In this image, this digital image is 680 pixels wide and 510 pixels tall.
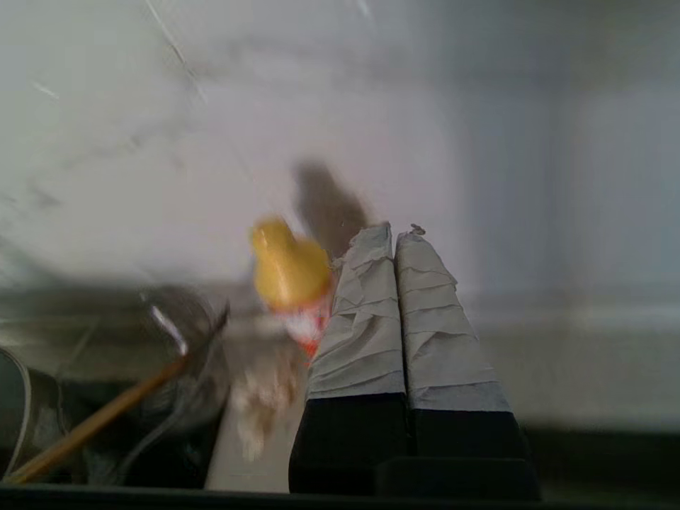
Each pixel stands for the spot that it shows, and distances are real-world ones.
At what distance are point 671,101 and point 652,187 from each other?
0.069 m

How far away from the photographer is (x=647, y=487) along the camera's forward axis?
352mm

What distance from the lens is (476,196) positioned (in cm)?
35.4

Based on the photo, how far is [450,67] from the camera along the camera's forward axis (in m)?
0.287

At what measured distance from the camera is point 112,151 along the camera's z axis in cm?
36.0

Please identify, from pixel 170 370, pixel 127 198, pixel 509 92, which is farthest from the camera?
pixel 170 370

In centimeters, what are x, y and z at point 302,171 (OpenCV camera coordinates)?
(-2.9, -6.3, 35.3)

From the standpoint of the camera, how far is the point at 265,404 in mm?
467

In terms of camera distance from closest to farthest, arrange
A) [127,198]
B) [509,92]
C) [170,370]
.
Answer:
[509,92]
[127,198]
[170,370]

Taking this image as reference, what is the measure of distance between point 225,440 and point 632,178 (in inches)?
17.02

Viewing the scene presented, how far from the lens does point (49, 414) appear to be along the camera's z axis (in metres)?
0.417

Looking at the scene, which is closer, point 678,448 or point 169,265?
point 678,448

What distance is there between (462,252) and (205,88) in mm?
243

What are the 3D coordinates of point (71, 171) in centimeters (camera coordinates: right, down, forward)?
(-22.0, -6.9, 37.9)

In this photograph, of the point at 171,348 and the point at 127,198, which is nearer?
the point at 127,198

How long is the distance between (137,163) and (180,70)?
0.319 feet

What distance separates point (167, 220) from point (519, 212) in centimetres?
29.9

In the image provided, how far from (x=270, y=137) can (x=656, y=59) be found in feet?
0.812

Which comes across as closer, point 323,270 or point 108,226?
point 323,270

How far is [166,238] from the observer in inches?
16.86

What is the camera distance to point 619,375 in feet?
1.327

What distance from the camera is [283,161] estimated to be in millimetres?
348

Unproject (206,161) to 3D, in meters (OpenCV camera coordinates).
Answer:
(-0.103, -0.072, 0.356)
